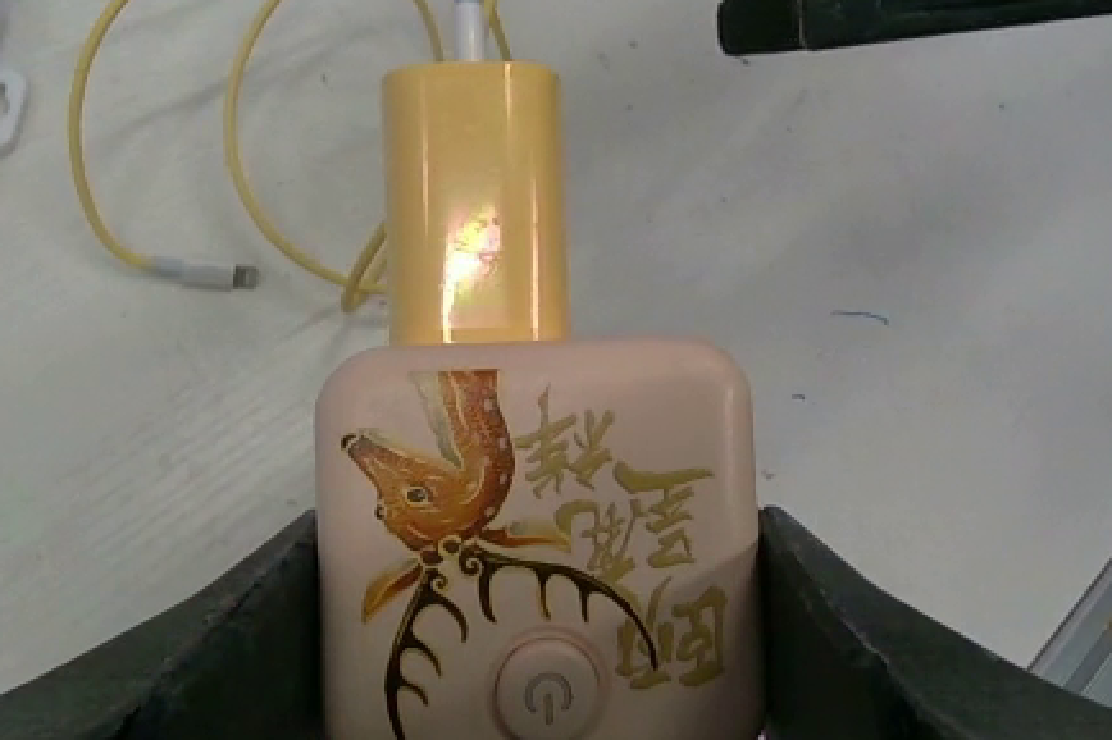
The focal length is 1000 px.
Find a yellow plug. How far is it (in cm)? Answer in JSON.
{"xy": [470, 203], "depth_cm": 13.9}
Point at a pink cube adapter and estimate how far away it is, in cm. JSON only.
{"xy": [536, 605], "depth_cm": 12.1}
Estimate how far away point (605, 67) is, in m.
0.37
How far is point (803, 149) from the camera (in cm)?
38.8
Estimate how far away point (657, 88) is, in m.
0.37
